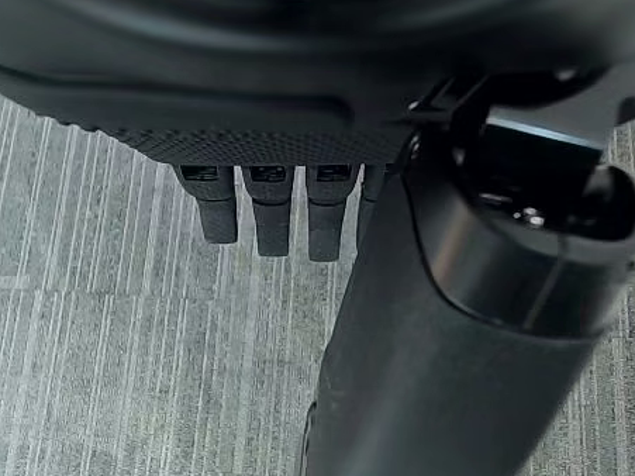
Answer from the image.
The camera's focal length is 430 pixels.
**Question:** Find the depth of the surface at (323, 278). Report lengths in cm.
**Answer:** 59

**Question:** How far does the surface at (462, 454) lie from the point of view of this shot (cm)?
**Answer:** 7

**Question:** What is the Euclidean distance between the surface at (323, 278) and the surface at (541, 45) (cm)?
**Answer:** 55

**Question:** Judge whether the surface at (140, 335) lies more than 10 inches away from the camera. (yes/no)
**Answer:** Yes.

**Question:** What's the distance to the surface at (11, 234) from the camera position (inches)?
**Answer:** 25

